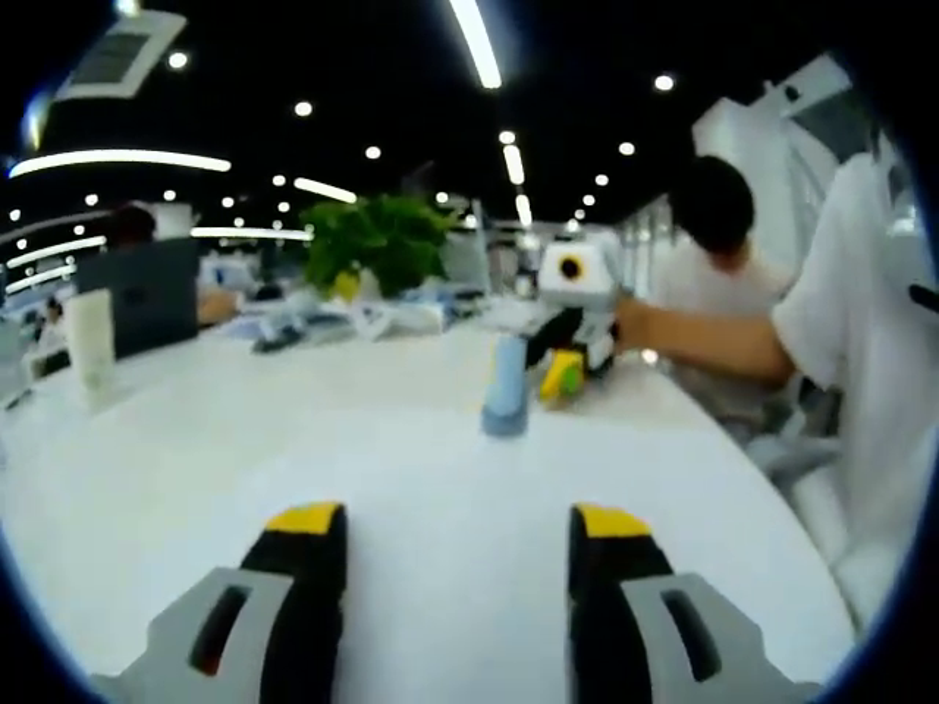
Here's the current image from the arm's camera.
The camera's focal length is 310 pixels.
Operator: If the two objects were slid sideways until they lined up along the camera's line of sight, which would block the other from view, the green plant or the blue punch?
Robot: the blue punch
Operator: In 'the green plant is ___ the camera than the blue punch', which phrase, farther from or closer to, would make the sentence right?
Robot: farther from
